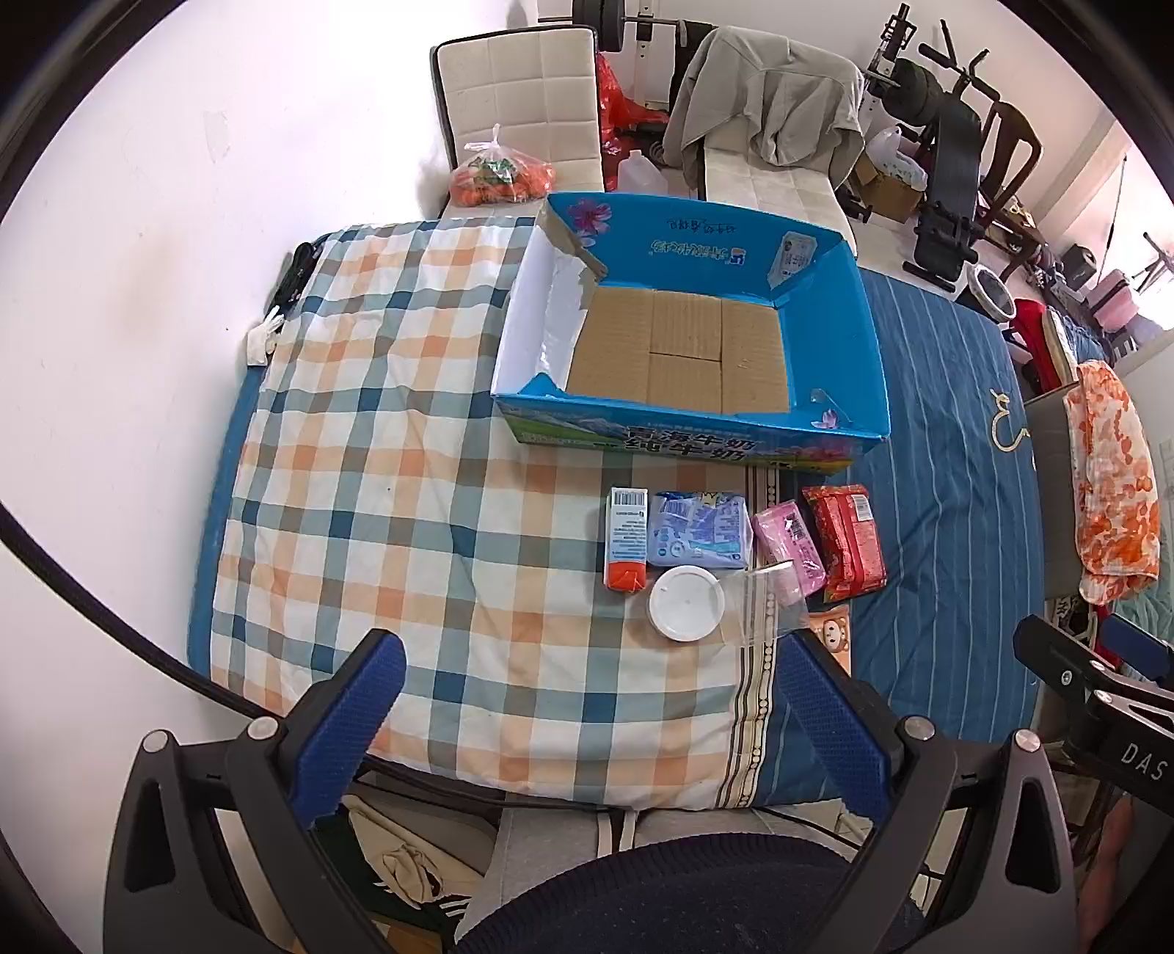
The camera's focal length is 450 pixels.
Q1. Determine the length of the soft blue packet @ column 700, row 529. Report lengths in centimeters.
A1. Approximately 9.5 cm

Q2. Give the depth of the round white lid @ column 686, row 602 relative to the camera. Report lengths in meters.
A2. Approximately 0.379 m

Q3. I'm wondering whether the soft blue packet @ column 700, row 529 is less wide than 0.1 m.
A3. Yes

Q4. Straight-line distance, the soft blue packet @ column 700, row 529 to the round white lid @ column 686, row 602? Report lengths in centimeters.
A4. Approximately 6.6 cm

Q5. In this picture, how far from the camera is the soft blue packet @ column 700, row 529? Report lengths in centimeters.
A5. Approximately 39.0 cm

